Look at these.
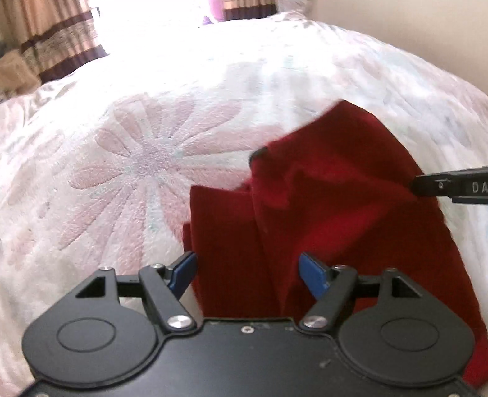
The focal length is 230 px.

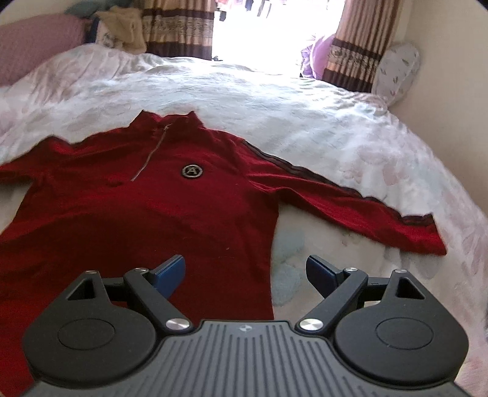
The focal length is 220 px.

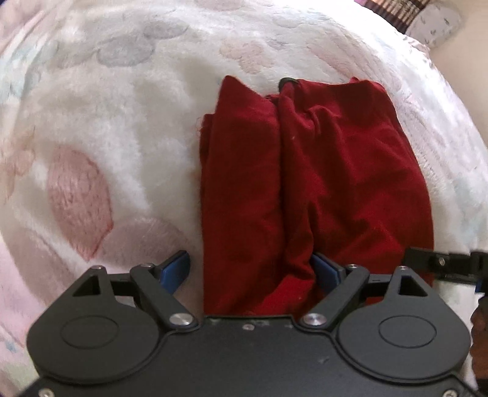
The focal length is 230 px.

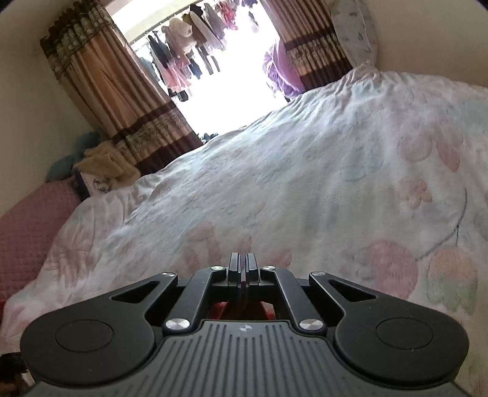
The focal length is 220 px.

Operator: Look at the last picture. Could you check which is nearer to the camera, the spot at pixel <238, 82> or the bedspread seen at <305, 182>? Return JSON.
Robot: {"result": "bedspread seen at <305, 182>"}
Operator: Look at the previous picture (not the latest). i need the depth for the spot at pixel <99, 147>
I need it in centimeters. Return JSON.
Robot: {"result_cm": 13.5}
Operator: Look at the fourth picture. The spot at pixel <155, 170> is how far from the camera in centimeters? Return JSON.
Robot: {"result_cm": 161.7}
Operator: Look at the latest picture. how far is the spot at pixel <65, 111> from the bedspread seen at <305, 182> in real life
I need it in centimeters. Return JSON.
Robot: {"result_cm": 222.4}
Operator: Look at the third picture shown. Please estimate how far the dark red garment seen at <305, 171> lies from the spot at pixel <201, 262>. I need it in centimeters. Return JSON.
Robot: {"result_cm": 9.3}
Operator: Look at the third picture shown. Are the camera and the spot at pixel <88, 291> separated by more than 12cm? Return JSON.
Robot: {"result": false}
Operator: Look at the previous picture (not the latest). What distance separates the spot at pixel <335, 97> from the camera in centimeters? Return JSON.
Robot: {"result_cm": 21.2}
